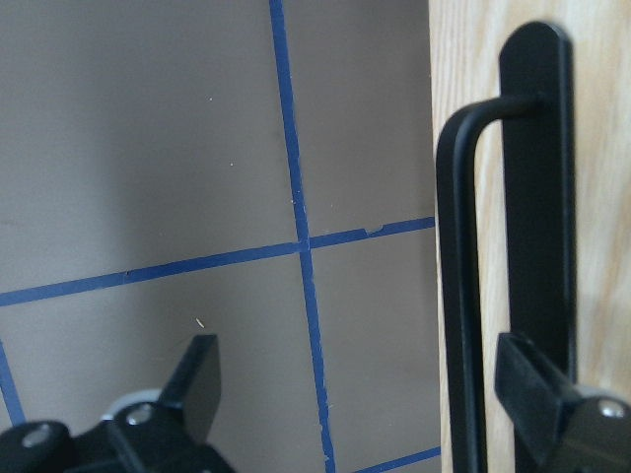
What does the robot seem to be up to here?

It seems to be lining up its gripper to grasp the handle, perhaps to open a door.

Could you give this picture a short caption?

A black handle on a pale wooden panel, beside grey tiles with blue grout lines.

Can you tell how far pixel column 17, row 367 is from the camera? I need it in centimetres.

34.6

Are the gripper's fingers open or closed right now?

Open.

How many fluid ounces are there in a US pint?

There are 16 US fluid ounces in a US pint.

